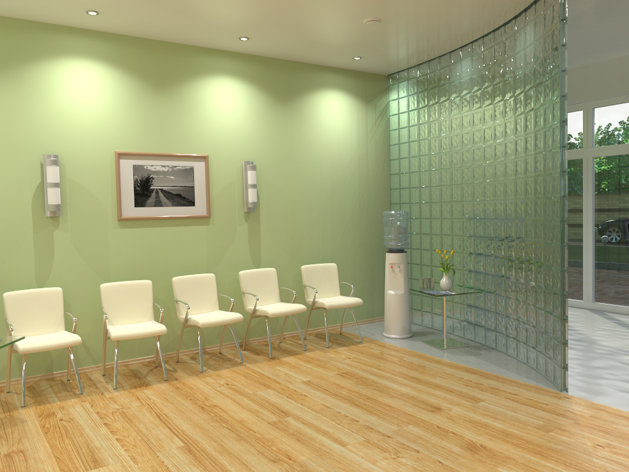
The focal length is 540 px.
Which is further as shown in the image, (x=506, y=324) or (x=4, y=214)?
(x=506, y=324)

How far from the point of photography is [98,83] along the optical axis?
5.37m

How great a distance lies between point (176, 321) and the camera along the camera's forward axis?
587 cm

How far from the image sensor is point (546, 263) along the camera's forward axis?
476 centimetres

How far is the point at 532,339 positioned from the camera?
5.11m

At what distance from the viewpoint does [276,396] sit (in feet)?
14.9

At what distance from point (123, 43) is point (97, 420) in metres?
3.62

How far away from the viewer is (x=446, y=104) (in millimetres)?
6486

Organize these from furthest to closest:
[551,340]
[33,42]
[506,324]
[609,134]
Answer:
[609,134]
[506,324]
[33,42]
[551,340]

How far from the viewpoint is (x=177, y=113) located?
19.1ft

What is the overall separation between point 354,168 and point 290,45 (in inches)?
73.5

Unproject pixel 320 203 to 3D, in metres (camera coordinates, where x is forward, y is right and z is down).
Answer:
(6.88, 0.08, -0.41)

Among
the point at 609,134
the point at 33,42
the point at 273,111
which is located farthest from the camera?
the point at 609,134

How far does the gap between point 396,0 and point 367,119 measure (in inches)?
100

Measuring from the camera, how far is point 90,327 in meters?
5.39

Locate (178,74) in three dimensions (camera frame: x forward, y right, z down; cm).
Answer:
(582, -145, -173)

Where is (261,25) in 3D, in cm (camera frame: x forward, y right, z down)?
(531, -51, -205)

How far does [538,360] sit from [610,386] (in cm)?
62

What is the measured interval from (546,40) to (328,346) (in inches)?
147

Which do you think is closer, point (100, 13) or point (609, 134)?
point (100, 13)

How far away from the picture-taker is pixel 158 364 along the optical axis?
559cm

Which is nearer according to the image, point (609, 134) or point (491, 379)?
point (491, 379)

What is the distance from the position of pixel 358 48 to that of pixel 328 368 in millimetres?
3533
